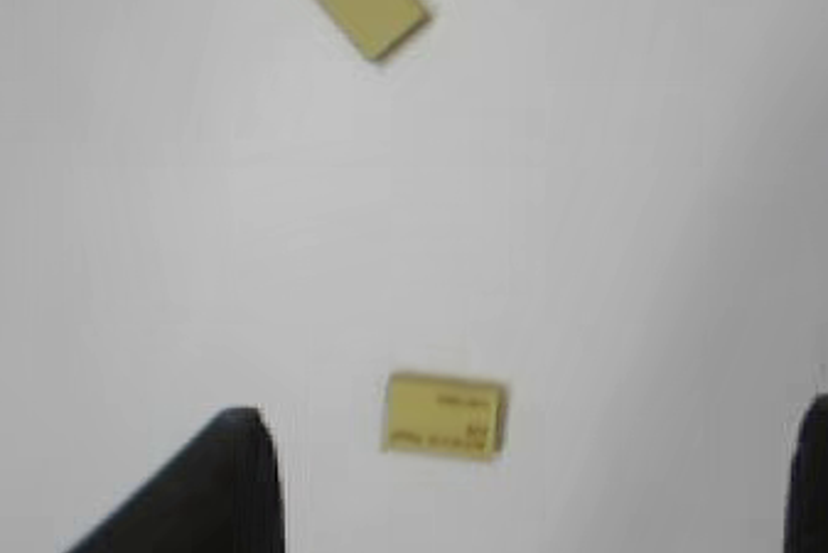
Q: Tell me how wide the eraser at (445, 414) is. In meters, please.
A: About 0.023 meters.
